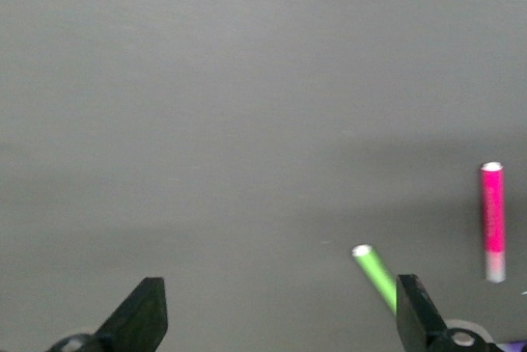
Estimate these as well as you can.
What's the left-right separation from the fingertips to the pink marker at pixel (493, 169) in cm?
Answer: Just about 19.6 cm to the right.
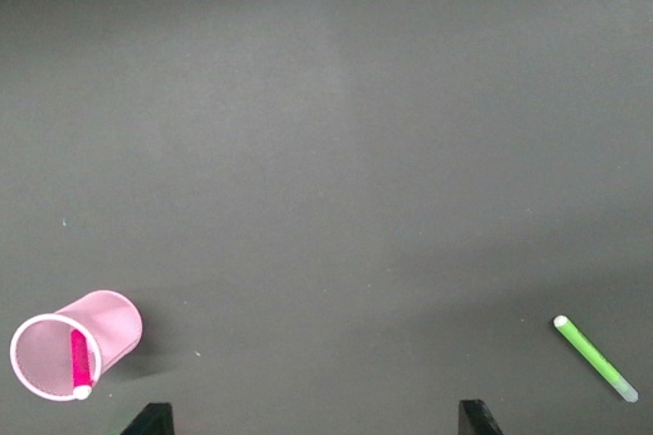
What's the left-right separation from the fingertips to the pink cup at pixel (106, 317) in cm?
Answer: Just about 24.4 cm to the left.
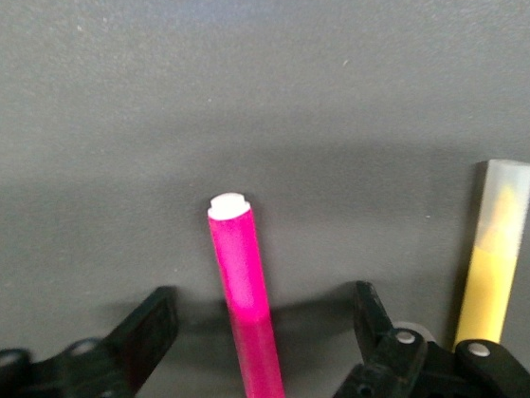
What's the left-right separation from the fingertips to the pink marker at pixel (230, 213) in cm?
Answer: Just about 1.0 cm to the left.
